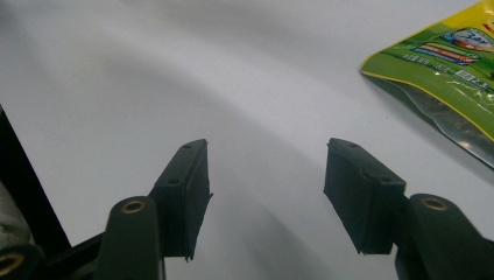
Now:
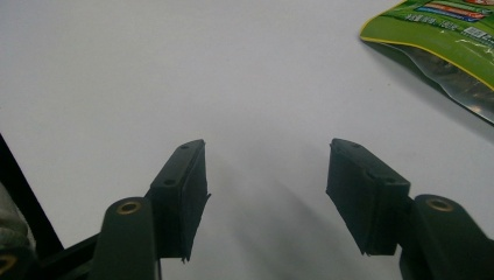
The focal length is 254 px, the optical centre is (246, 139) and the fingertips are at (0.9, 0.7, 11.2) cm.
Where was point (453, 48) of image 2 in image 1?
[445, 89]
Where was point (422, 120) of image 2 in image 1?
[416, 153]
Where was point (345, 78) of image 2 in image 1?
[346, 109]
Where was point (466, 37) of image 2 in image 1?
[457, 80]
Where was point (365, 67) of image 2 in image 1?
[365, 99]
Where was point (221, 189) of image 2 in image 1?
[224, 195]
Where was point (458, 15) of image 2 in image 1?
[450, 58]
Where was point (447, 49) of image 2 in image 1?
[440, 89]
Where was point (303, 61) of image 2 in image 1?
[308, 90]
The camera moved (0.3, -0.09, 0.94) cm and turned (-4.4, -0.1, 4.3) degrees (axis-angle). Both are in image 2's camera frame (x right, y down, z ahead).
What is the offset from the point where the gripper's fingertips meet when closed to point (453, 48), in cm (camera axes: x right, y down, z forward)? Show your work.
In image 1: (445, 89)
Lens distortion: small
Corrected for the turn = (445, 89) rotated by (4.4, 0.1, -4.3) degrees = (445, 53)
Disparity in x = 445 − 453 = -8 px, too small to triangulate
Depth ≈ 13.9 cm
Right of the camera ≈ 11.5 cm
Down from the camera ≈ -5.1 cm
From the fingertips = (right, down, depth) − fingertips = (11.5, -5.1, 13.9) − (0.9, 0.7, 11.2) = (10.6, -5.8, 2.7) cm
Between the fingers? no
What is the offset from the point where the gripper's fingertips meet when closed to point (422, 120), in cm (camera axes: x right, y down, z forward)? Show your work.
In image 1: (416, 153)
Lens distortion: small
Corrected for the turn = (416, 153) rotated by (4.4, 0.1, -4.3) degrees = (417, 121)
Disparity in x = 417 − 422 = -5 px, too small to triangulate
Depth ≈ 14.3 cm
Right of the camera = (x − centre x) × depth ÷ focal length = (422 − 246) × 14.3 ÷ 254 = 9.9 cm
Down from the camera = (y − centre y) × depth ÷ focal length = (120 − 139) × 14.3 ÷ 254 = -1.1 cm
From the fingertips = (right, down, depth) − fingertips = (9.9, -1.1, 14.3) − (0.9, 0.7, 11.2) = (9.0, -1.8, 3.1) cm
Between the fingers? no
